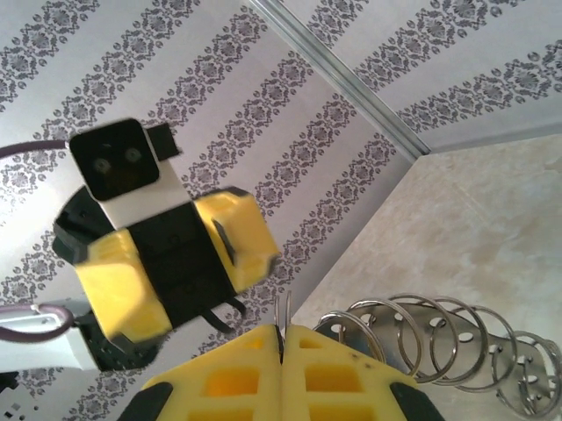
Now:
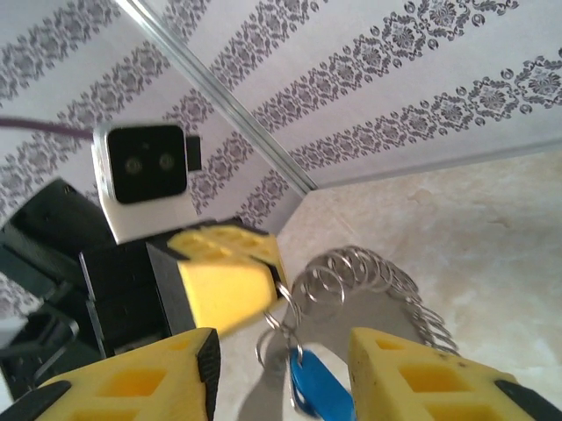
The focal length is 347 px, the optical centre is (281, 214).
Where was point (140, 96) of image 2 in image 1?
[239, 65]
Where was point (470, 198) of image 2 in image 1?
out of view
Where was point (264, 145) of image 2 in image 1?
[368, 105]
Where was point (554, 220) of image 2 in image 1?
out of view
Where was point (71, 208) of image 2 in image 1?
moved
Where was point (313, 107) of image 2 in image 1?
[424, 57]
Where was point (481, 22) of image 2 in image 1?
out of view
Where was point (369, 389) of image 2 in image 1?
on the gripper
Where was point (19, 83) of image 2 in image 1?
[136, 66]
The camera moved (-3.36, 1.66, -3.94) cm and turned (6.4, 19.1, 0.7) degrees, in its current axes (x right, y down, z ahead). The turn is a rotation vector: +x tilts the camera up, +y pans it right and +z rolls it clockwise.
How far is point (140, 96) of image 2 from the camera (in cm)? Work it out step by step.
Same point in image 1: (239, 65)
Lens distortion: small
Without the rotation = (239, 65) rotated by (-6.4, -19.1, -0.7) degrees = (115, 98)
Parallax in x = 115 − 140 = -25 px
Pixels from centre = 115 − 281 = -166 px
Depth = (focal length × move right − pixels from centre × move ahead) ÷ parallax = (347 × (-3.36) − (-166) × (-3.94)) ÷ (-25) = (-1165.92 − 654.04) ÷ (-25) = -1819.96 ÷ (-25) = 72.8 cm
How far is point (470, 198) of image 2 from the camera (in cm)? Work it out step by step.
Same point in image 1: out of view, so can't triangulate
Estimated depth ≈ 46.2 cm
